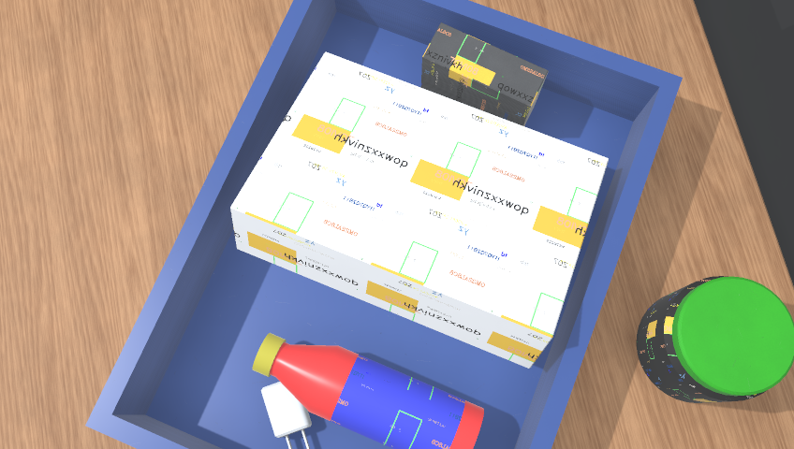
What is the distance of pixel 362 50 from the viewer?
68.3 cm

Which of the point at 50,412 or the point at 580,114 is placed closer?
the point at 50,412

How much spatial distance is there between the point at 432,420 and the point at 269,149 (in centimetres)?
22.6

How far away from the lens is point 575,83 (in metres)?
0.64

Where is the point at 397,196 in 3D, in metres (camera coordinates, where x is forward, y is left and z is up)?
(0.560, 0.000, 0.020)

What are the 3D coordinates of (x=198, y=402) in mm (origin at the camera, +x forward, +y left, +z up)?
(614, 154, -139)

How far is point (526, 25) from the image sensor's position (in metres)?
0.61

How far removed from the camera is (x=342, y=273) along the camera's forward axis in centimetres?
55.9

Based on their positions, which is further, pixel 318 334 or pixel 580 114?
pixel 580 114

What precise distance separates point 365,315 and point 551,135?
0.22 m

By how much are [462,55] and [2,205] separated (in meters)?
0.40

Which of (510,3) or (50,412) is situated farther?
(510,3)

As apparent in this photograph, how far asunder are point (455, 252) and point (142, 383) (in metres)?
0.25

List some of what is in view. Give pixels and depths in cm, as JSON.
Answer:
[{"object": "jar", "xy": [716, 340], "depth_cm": 52.9}, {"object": "bottle", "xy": [370, 397], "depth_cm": 55.7}]

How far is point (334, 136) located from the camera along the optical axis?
22.87 inches

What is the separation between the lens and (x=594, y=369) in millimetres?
618

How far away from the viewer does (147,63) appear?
27.01 inches

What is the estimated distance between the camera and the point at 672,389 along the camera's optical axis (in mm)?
582
